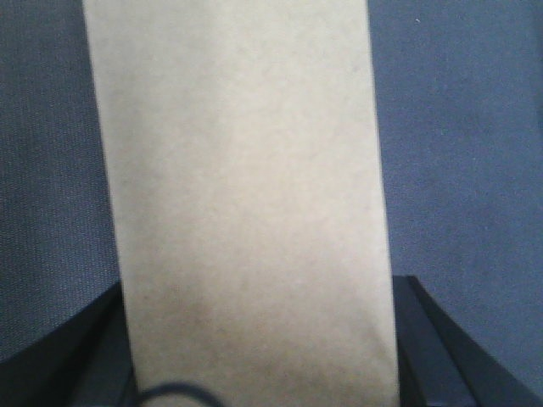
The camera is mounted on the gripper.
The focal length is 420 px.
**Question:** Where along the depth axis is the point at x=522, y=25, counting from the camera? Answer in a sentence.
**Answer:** Relative to the camera, the point at x=522, y=25 sits at a depth of 467 millimetres.

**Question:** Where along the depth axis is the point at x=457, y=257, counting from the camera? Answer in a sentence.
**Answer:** Relative to the camera, the point at x=457, y=257 sits at a depth of 398 millimetres.

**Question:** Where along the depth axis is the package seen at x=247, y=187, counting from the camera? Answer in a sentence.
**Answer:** Relative to the camera, the package seen at x=247, y=187 sits at a depth of 77 millimetres.

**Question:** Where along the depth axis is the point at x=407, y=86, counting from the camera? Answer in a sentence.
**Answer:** Relative to the camera, the point at x=407, y=86 sits at a depth of 405 millimetres.

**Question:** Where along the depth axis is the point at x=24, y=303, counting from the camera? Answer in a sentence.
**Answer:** Relative to the camera, the point at x=24, y=303 sits at a depth of 276 millimetres.

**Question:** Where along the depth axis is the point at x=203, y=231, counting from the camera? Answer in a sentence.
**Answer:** Relative to the camera, the point at x=203, y=231 sits at a depth of 77 millimetres.

